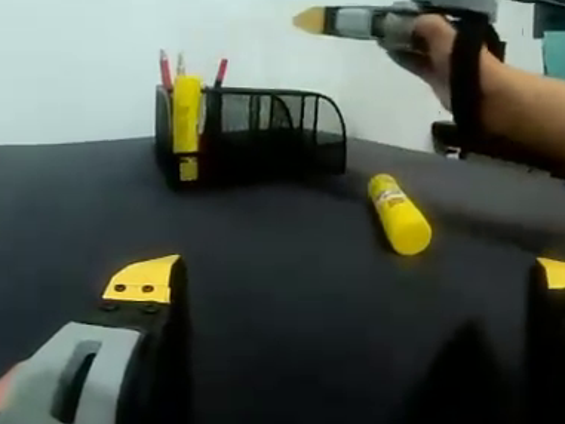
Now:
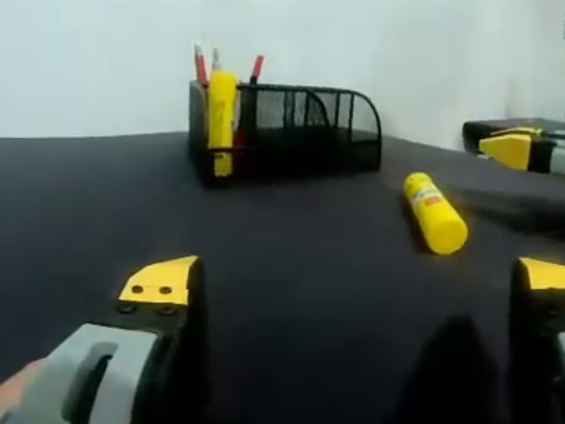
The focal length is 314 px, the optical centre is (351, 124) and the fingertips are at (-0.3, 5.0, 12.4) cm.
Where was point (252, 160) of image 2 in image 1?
[218, 164]
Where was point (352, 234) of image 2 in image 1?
[317, 237]
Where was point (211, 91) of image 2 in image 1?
[175, 95]
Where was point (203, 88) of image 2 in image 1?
[168, 92]
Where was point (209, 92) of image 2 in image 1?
[174, 97]
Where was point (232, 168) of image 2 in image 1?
[197, 172]
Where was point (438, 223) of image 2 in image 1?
[402, 223]
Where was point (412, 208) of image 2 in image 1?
[377, 209]
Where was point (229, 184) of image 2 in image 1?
[195, 189]
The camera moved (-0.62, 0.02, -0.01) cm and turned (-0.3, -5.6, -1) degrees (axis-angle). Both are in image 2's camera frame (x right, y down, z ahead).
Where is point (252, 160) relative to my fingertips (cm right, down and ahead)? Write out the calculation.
In image 1: (218, 164)
Lens distortion: small
Without the rotation = (218, 164) rotated by (0.3, 5.6, 1) degrees = (252, 159)
Shift in y = 159 - 160 = -1 px, too small to triangulate
Estimated depth ≈ 34.7 cm
Right of the camera ≈ -11.4 cm
Down from the camera ≈ 4.2 cm
From the fingertips = (right, down, depth) - fingertips = (-11.4, 4.2, 34.7) - (-0.3, 5.0, 12.4) = (-11.1, -0.8, 22.3) cm
Is that point where the fingertips would close? no
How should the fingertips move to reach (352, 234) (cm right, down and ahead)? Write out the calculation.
In image 1: (317, 237)
Lens distortion: small
Without the rotation = (317, 237) rotated by (0.3, 5.6, 1) degrees = (346, 234)
Shift in x = 346 - 352 = -6 px, too small to triangulate
Estimated depth ≈ 22.2 cm
Right of the camera ≈ 0.0 cm
Down from the camera ≈ 8.2 cm
From the fingertips = (right, down, depth) - fingertips = (0.0, 8.2, 22.2) - (-0.3, 5.0, 12.4) = (0.3, 3.2, 9.8) cm
Is that point where the fingertips would close? no
